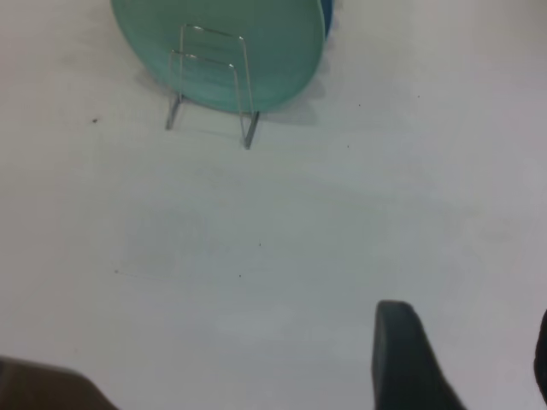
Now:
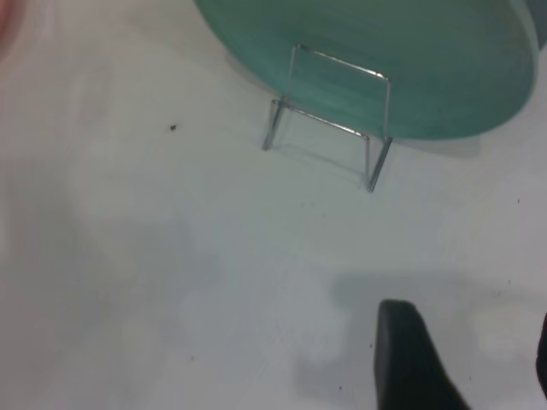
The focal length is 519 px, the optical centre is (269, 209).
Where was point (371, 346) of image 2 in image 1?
[261, 244]
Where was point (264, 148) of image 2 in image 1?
[167, 128]
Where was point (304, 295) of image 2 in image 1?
[207, 218]
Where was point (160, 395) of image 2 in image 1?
[90, 303]
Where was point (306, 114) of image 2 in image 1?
[196, 106]
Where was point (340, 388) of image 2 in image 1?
[241, 275]
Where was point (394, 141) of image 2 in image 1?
[260, 118]
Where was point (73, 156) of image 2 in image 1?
[12, 145]
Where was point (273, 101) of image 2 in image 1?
[171, 100]
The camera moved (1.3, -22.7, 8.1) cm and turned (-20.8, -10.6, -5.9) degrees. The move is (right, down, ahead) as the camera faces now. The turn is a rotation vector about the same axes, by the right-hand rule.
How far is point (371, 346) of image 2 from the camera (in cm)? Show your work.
Match in image 1: (261, 244)
Lens distortion: small
With the camera's turn undone = (261, 244) rotated by (20.8, 10.6, 5.9) degrees = (367, 54)
Disparity in y = 54 - 346 = -292 px
Pixels from centre = 54 - 209 = -155 px
Depth = (focal length · move down - pixels from centre · move ahead) / disparity = (519 · (-22.7) - (-155) · 8.1) / (-292) = (-11781.3 - (-1255.5)) / (-292) = -10525.8 / (-292) = 36.0 cm
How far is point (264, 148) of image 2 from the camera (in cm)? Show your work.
Match in image 1: (167, 128)
Lens distortion: small
With the camera's turn undone = (167, 128) rotated by (20.8, 10.6, 5.9) degrees = (278, -90)
Disparity in y = -90 - 148 = -238 px
Pixels from centre = -90 - 209 = -299 px
Depth = (focal length · move down - pixels from centre · move ahead) / disparity = (519 · (-22.7) - (-299) · 8.1) / (-238) = (-11781.3 - (-2421.9)) / (-238) = -9359.4 / (-238) = 39.3 cm
